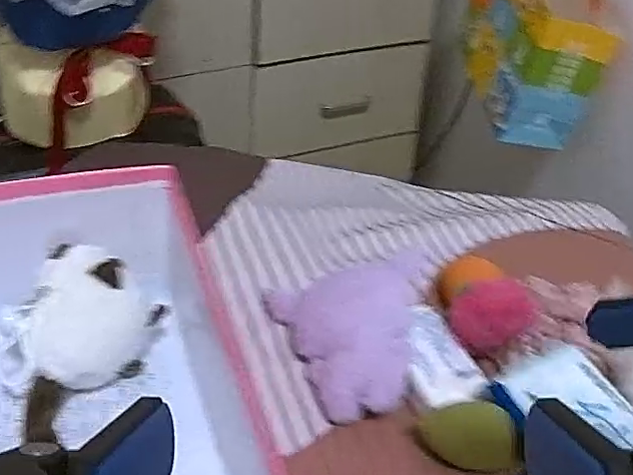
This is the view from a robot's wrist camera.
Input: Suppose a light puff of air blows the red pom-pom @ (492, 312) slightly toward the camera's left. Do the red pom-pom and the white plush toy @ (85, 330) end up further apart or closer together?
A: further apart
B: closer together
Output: B
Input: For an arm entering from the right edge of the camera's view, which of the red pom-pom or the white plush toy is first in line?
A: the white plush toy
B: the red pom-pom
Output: B
